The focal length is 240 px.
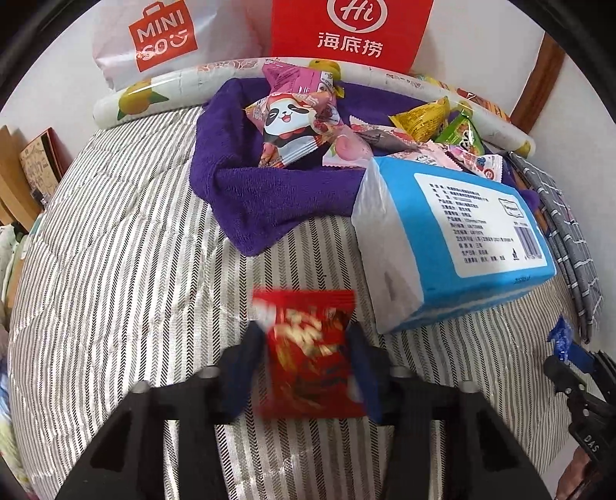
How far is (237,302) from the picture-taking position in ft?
0.431

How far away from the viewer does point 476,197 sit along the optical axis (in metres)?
0.113

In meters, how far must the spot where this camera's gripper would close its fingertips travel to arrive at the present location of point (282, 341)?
0.030

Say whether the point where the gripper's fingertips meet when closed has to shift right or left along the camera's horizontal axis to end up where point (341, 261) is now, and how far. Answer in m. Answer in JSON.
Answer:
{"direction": "right", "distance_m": 0.024}

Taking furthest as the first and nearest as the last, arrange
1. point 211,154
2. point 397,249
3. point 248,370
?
point 211,154 → point 397,249 → point 248,370

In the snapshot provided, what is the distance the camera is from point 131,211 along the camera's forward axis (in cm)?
15.5

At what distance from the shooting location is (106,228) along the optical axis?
14.4cm

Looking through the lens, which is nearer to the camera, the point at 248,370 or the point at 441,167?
the point at 248,370

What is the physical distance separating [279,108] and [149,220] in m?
0.130

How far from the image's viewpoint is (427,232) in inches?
3.74

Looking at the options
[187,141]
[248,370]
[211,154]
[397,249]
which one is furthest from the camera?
[187,141]

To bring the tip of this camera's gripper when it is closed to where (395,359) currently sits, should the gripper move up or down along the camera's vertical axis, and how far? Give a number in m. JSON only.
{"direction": "down", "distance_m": 0.019}

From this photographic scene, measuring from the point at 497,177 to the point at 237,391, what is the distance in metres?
0.301

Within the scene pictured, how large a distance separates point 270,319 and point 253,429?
0.195 ft

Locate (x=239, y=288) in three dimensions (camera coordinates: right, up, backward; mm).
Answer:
(-38, -13, -136)

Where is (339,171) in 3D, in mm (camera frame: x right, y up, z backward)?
(22, 59, -136)

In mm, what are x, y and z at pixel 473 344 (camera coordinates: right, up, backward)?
(121, -56, -131)

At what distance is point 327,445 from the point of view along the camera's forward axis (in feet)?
0.320

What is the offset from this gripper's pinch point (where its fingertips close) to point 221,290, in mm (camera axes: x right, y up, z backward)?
(-48, 21, -3)

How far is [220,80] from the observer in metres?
0.208

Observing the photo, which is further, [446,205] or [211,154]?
[211,154]

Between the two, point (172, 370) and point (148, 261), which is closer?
point (172, 370)

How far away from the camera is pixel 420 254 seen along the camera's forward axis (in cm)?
9.1

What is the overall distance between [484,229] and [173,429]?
201 mm

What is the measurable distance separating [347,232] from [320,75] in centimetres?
16.6

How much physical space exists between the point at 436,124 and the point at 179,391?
32.3 centimetres

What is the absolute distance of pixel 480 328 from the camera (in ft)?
0.453
